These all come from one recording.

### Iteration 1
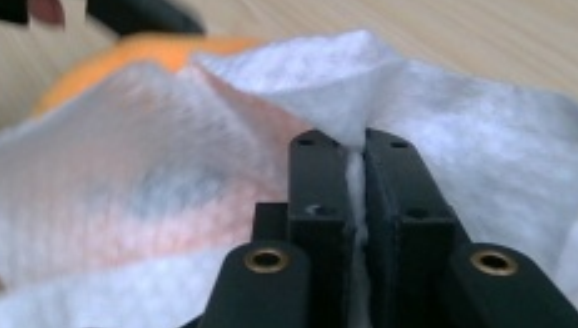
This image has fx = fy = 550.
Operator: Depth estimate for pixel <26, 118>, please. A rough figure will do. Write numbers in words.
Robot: two hundred sixty-six millimetres
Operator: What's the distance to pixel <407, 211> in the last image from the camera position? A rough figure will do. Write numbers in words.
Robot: seventy-five millimetres
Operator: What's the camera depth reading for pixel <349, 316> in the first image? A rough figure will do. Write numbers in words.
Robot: seventy-seven millimetres

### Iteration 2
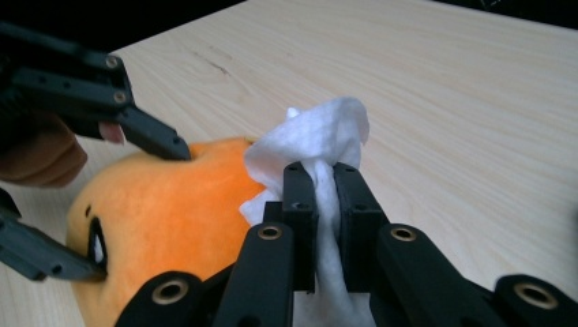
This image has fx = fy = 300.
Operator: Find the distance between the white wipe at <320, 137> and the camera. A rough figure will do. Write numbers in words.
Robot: one hundred one millimetres
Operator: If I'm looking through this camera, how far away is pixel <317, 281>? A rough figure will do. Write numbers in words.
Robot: seventy-nine millimetres
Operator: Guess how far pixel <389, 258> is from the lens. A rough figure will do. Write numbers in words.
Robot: sixty millimetres
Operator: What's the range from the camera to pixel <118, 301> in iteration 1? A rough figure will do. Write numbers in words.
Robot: one hundred six millimetres
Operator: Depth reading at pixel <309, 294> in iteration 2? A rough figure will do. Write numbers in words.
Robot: seventy-nine millimetres

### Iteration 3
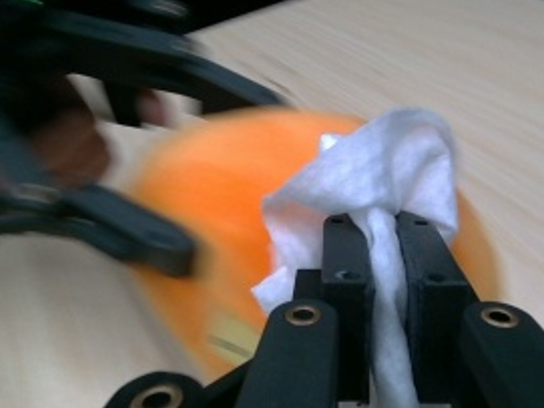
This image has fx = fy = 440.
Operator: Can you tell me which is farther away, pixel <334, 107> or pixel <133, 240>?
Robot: pixel <334, 107>
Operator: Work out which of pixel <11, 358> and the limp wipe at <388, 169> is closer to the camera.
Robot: the limp wipe at <388, 169>
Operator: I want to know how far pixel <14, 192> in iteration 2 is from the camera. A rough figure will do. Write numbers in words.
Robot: two hundred sixty-one millimetres
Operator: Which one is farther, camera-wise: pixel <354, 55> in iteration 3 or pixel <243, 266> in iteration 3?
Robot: pixel <354, 55> in iteration 3

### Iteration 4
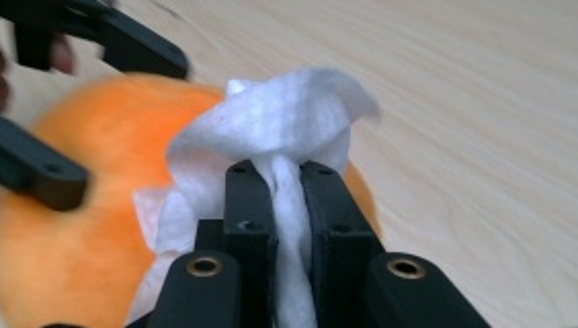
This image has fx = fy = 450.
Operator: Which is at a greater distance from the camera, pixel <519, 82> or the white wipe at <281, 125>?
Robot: pixel <519, 82>
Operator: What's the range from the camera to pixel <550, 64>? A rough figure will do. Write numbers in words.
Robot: three hundred twenty-six millimetres
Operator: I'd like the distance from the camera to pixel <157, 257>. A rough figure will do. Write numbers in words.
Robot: ninety-nine millimetres

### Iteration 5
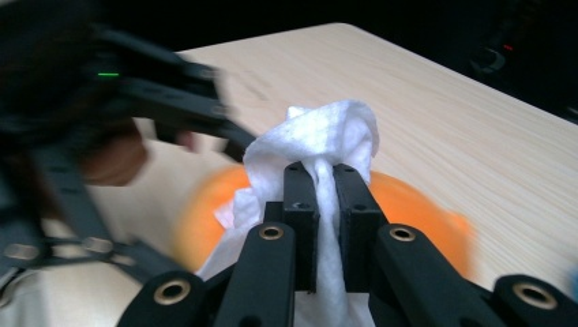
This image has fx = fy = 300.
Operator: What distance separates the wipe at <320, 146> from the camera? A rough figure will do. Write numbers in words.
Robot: one hundred millimetres
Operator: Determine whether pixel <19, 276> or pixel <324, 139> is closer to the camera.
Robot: pixel <324, 139>
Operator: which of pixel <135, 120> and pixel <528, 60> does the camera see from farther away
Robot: pixel <528, 60>

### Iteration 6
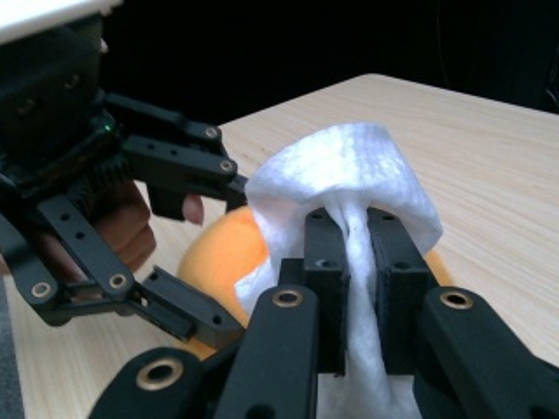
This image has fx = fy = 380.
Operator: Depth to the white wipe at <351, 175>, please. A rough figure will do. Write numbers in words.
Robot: ninety-five millimetres
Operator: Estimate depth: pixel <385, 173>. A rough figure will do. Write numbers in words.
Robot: ninety-six millimetres
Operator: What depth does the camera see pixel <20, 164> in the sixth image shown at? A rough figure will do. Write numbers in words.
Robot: one hundred forty-seven millimetres
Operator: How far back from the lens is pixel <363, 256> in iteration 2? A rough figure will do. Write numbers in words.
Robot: seventy-five millimetres
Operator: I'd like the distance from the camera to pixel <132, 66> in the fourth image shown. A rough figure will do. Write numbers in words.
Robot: one hundred eighty-one millimetres
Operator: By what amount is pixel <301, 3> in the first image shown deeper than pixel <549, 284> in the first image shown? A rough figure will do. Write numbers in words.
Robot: two hundred sixty-eight millimetres
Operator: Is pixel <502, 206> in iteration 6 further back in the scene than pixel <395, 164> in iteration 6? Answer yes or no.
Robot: yes
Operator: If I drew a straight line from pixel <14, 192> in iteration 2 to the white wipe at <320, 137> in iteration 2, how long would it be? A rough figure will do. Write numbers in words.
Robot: three hundred two millimetres
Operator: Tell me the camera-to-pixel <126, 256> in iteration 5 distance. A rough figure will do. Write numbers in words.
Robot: one hundred eleven millimetres
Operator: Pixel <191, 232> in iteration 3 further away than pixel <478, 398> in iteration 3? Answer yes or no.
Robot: yes
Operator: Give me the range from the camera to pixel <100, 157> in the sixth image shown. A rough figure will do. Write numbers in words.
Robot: one hundred sixty-seven millimetres
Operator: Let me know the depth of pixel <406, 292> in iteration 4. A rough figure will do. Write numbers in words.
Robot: sixty-four millimetres
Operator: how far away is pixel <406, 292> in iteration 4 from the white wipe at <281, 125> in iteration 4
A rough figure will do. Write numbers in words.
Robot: fifty-three millimetres
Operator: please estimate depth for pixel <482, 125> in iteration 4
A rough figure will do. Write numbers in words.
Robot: two hundred eighty millimetres
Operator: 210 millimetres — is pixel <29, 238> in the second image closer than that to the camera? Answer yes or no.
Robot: yes
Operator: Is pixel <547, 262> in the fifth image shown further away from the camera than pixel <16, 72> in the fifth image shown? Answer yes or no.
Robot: yes
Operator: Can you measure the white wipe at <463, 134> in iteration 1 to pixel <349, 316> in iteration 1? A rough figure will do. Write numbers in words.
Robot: fifty-seven millimetres
